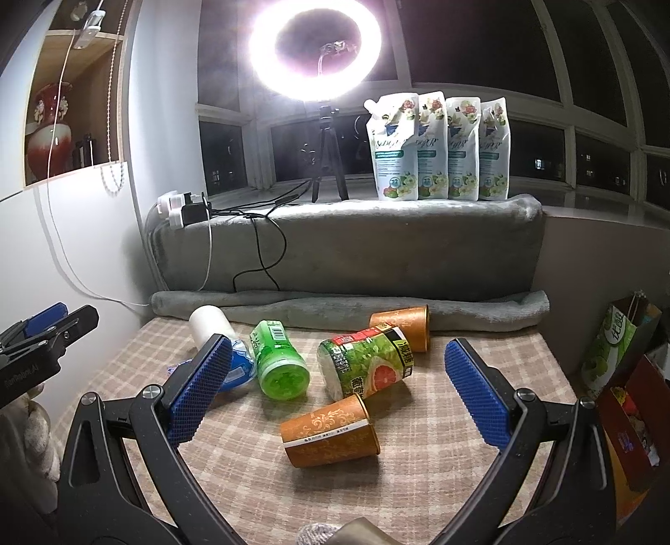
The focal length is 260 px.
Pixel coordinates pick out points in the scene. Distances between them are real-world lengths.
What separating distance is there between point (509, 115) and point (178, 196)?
1.291 metres

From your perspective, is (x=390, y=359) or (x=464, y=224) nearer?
(x=390, y=359)

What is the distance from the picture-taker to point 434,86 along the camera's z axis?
856 mm

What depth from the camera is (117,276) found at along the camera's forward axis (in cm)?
44.7

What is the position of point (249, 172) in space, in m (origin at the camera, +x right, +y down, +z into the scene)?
(-0.405, -0.434, 1.110)

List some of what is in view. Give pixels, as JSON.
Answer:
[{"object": "ring light", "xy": [315, 48]}]

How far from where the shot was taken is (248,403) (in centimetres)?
29.2

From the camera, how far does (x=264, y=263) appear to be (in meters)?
0.460

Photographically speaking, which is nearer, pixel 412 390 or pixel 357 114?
pixel 412 390

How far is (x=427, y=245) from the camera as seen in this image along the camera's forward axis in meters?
0.392

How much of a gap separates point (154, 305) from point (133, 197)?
27.6cm

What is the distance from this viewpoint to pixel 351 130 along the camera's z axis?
105.0 centimetres

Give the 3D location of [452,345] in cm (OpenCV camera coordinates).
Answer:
(5.1, 3.5, 10.1)

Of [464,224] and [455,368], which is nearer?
[455,368]

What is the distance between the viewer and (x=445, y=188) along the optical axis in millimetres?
467

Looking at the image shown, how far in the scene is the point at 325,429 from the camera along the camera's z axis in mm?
196

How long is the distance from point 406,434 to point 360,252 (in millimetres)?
280

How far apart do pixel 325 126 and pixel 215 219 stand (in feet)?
0.936
